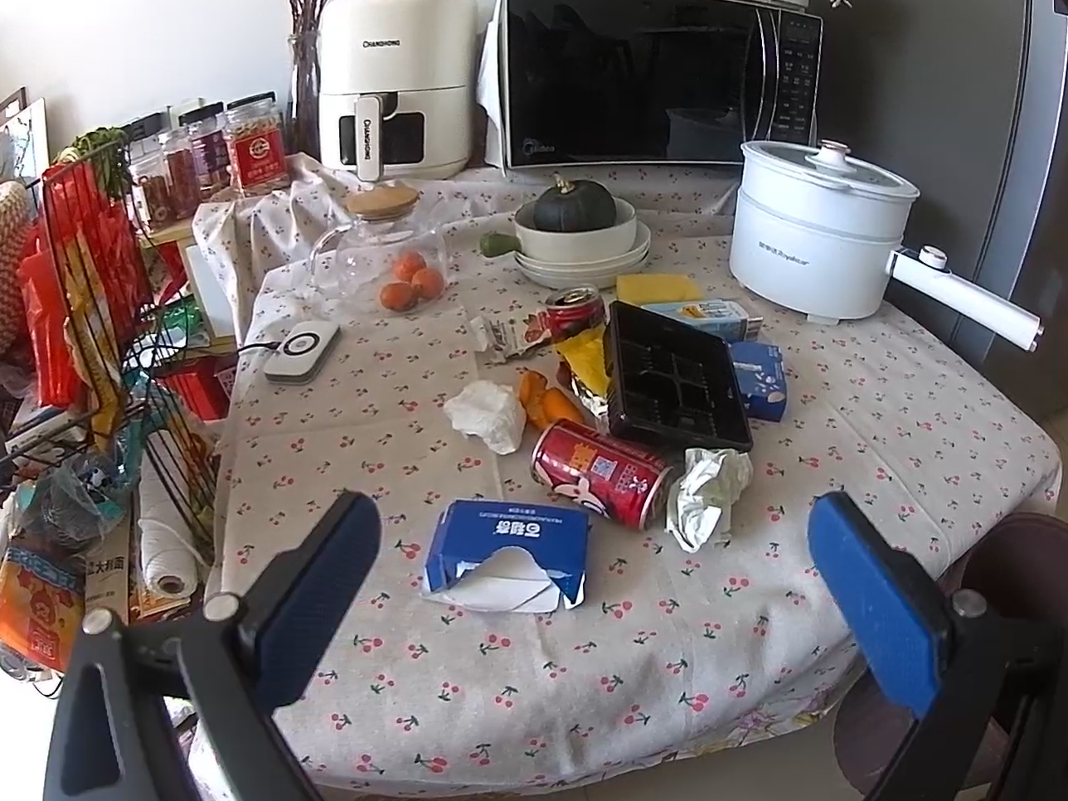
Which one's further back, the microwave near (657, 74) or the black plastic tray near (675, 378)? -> microwave
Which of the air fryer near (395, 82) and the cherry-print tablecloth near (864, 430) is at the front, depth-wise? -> cherry-print tablecloth
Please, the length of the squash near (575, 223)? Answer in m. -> 0.099
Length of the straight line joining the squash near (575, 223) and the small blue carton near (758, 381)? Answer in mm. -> 283
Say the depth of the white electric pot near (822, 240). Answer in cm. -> 51.1
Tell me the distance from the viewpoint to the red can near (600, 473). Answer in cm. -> 31.7
